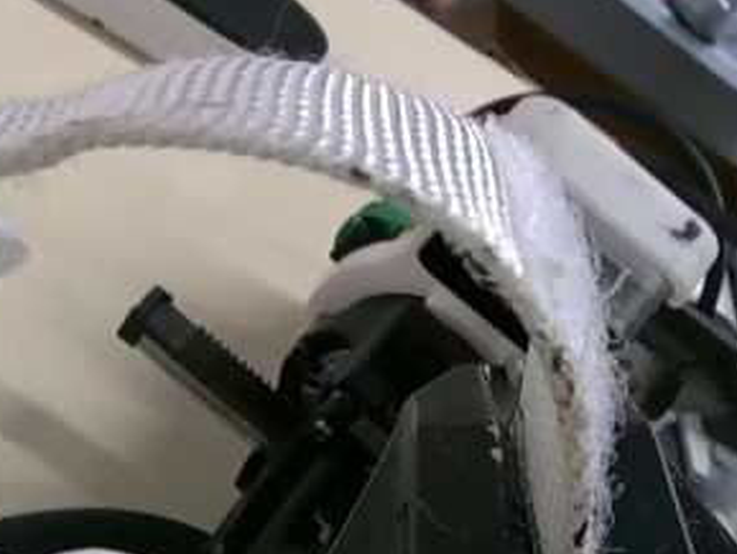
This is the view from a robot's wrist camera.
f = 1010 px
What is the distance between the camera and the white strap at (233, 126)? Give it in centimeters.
6.1
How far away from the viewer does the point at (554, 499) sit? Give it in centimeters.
6.6
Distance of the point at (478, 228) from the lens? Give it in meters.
0.064
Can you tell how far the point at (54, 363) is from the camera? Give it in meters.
0.255
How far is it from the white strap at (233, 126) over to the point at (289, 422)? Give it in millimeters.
176
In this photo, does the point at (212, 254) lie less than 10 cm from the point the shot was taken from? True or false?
False.
